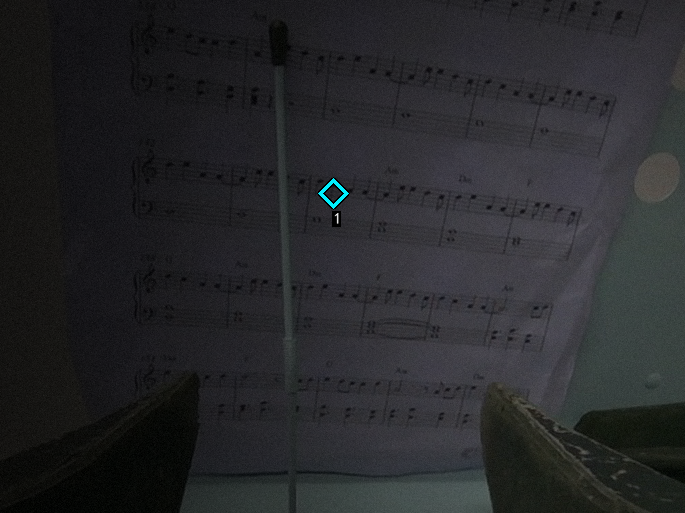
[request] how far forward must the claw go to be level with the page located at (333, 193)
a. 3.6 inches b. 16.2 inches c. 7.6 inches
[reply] a
